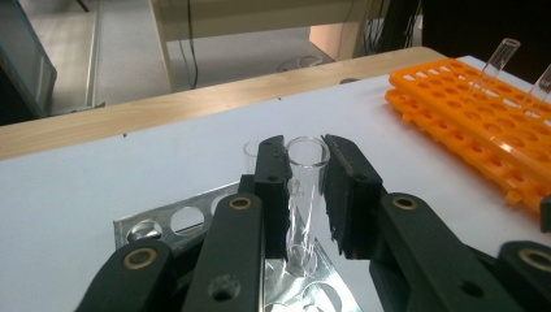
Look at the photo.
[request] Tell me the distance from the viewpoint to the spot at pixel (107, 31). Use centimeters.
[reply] 232.3 centimeters
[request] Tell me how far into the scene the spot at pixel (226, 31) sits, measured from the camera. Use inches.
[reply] 55.6 inches
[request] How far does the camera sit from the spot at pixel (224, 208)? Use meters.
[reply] 0.072 meters
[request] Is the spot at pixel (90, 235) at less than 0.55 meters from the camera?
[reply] Yes
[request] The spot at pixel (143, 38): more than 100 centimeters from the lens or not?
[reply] Yes
